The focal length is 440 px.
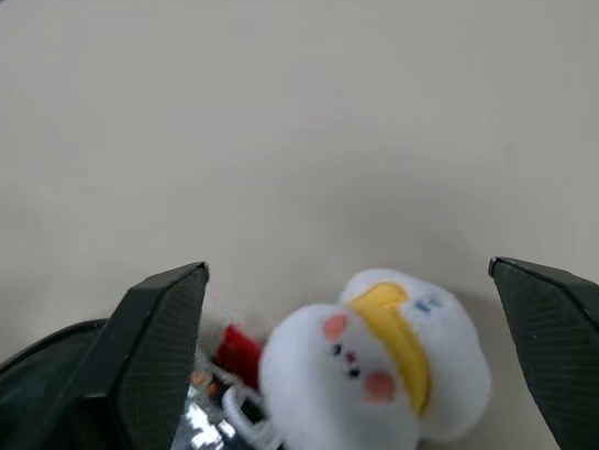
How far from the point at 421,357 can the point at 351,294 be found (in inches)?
1.61

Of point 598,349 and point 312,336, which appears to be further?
point 312,336

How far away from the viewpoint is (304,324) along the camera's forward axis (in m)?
0.141

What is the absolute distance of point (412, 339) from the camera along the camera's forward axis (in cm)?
13.5

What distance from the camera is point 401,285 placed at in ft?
0.503

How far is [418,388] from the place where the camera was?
0.130 meters

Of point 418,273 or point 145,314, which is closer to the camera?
point 145,314

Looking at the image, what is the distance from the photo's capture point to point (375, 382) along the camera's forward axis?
127mm

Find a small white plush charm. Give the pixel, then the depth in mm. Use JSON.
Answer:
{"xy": [379, 376], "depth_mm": 127}

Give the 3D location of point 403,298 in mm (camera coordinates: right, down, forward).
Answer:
(35, 25, 145)

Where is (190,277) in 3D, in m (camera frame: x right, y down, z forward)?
(-0.024, 0.011, 0.094)

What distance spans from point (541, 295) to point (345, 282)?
10.1cm

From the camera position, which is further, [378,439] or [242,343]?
[242,343]

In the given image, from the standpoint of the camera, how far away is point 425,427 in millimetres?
138

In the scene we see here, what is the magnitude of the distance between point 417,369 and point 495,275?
43 mm

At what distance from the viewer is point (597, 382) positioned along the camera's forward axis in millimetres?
67

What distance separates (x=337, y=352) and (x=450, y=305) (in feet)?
0.139

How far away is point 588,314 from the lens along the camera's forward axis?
0.070 m
